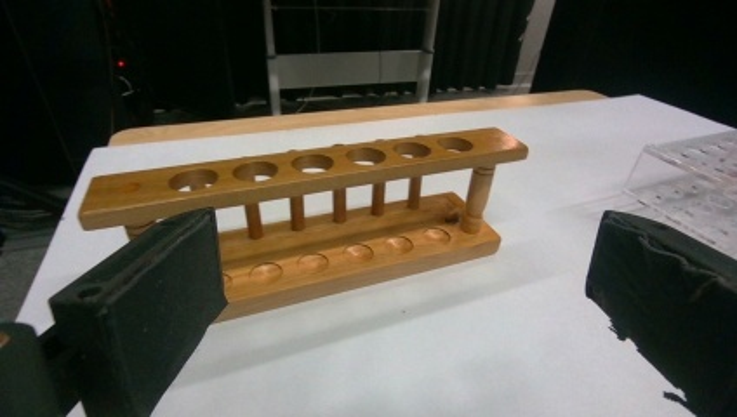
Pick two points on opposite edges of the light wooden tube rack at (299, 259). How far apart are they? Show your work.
Real size ≈ 9.0 cm
Edge pixels: (299, 152), (317, 296)
Size in pixels = √((317 - 299)² + (296 - 152)²) = 145 px
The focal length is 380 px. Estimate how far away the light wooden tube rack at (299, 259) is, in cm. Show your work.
Depth = focal length × real size / size in pixels = 380 × 9.0 / 145 = 23.6 cm
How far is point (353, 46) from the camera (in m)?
1.998
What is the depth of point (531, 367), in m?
0.205
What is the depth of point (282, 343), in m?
0.209
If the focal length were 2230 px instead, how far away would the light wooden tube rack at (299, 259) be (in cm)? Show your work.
Depth = focal length × real size / size in pixels = 2230 × 9.0 / 145 = 138.4 cm
